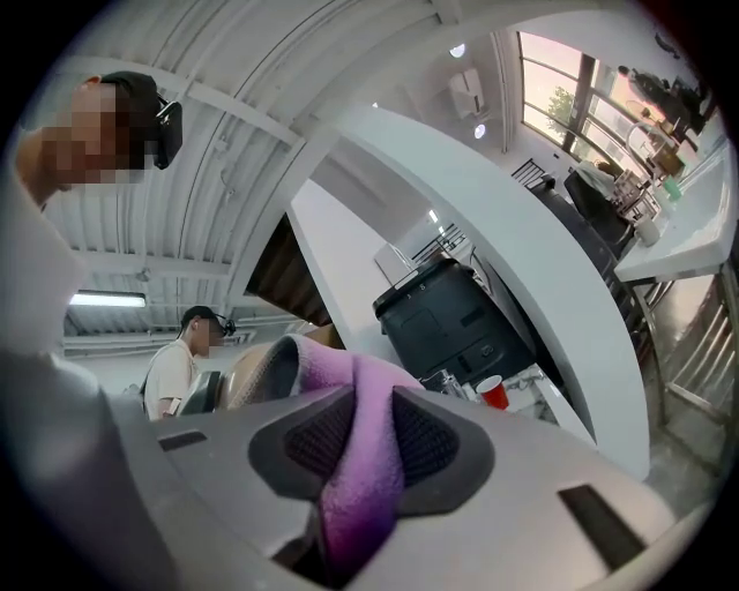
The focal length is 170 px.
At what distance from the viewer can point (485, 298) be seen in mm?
716

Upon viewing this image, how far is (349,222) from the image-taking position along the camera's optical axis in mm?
2452

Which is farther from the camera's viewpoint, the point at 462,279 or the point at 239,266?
the point at 239,266

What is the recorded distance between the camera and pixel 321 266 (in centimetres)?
117.6

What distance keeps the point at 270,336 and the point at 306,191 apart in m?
2.894

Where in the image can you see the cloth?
[363, 462]

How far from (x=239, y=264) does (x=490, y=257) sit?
2233 millimetres

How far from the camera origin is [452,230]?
4896 millimetres

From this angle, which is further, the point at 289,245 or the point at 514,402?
the point at 289,245

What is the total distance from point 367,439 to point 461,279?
80.3 cm

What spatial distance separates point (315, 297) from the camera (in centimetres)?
255.8

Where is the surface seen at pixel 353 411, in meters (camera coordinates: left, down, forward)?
(0.012, 0.072, 0.104)

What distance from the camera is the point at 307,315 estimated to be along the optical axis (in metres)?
2.693

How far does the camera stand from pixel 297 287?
242.8 centimetres

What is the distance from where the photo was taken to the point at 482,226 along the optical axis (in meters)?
0.434

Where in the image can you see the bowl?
[245, 375]

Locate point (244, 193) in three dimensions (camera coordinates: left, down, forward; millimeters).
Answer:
(1233, -1039, 1293)

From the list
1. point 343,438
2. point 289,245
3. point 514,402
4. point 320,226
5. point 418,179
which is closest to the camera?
point 343,438

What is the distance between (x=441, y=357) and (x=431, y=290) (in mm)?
308
